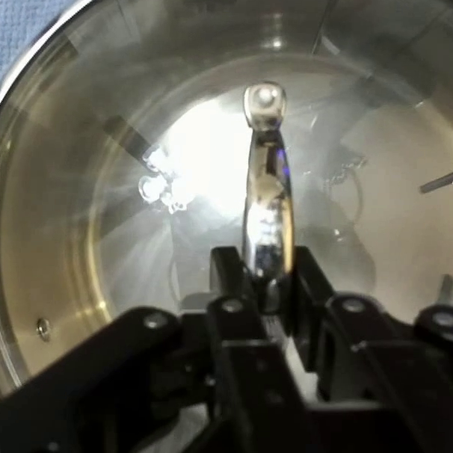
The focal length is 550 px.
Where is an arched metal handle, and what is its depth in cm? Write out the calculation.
Location: (267, 218)
Edges: (246, 198), (291, 198)
Span in pixels = 291 - 246 = 45 px
True span ~ 1.3 cm
Depth = focal length * true span / span in pixels = 550 * 1.3 / 45 = 15.9 cm
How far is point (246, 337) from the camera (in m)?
0.115
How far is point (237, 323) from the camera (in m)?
0.122
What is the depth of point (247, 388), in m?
0.092
